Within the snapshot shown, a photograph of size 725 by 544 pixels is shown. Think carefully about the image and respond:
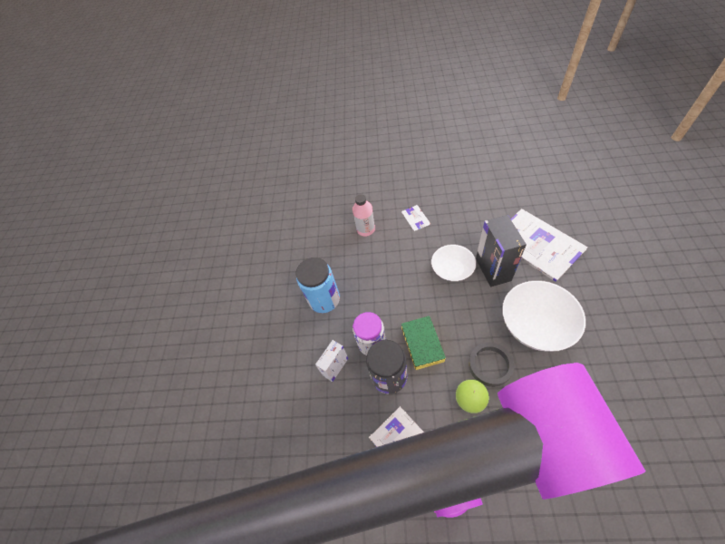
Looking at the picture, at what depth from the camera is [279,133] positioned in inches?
56.78

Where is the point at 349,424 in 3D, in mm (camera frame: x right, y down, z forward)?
(-30, 343, 843)

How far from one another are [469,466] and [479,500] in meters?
0.397

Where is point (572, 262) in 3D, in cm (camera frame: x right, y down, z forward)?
(54.9, -2.5, 98.1)

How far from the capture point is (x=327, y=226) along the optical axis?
1.163 meters

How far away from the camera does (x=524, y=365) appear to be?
866 millimetres

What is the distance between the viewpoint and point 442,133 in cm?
132.9

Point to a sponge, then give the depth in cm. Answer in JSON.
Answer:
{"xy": [422, 343], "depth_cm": 89.6}

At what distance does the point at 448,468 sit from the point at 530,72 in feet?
5.247

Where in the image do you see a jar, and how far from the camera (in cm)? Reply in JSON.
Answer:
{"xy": [368, 331], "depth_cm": 83.8}

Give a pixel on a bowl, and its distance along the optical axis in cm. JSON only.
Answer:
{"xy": [544, 315], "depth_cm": 92.0}

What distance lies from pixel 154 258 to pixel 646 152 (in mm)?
1571

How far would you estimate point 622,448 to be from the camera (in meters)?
0.278

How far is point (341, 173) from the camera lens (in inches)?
50.49

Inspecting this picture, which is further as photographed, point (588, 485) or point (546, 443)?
point (546, 443)

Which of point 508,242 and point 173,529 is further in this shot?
point 508,242

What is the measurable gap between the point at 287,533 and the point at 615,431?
27.6 cm

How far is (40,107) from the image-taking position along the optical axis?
1.771m

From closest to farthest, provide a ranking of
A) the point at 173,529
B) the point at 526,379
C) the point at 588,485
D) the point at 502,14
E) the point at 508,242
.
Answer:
the point at 588,485 < the point at 526,379 < the point at 173,529 < the point at 508,242 < the point at 502,14

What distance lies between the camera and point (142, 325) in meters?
1.051
